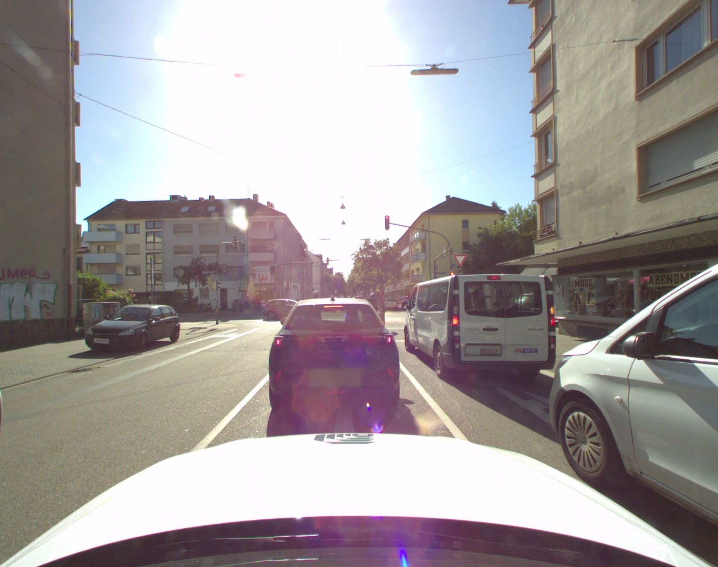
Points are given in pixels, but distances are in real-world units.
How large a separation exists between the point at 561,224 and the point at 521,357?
977 cm

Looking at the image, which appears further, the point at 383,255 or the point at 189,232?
the point at 383,255

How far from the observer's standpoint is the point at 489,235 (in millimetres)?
43681

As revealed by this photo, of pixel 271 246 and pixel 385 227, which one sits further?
pixel 271 246

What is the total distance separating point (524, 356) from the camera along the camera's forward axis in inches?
251

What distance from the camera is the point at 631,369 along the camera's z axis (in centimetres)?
267

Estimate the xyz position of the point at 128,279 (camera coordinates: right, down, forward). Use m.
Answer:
(-30.35, -0.43, 46.08)

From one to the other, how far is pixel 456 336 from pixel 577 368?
10.0 feet

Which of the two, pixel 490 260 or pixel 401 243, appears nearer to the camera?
pixel 490 260

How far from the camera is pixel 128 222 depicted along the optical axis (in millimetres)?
46424

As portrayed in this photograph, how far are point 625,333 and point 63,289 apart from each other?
56.6 ft

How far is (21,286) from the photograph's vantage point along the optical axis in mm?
11710

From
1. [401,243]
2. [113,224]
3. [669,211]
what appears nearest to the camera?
[669,211]

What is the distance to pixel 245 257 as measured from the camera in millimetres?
46683

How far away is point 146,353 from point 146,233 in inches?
1695

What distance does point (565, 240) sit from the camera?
1399 cm

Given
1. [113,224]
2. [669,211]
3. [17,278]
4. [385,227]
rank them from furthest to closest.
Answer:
[113,224] > [385,227] > [17,278] > [669,211]

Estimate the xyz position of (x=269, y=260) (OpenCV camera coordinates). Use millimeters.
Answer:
(-11410, -2886, 45489)

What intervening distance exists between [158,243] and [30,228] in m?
37.6

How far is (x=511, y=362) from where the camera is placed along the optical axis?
246 inches

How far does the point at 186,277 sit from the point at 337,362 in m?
37.5

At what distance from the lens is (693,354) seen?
7.66ft

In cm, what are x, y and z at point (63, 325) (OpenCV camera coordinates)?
(-1159, 163, 1352)
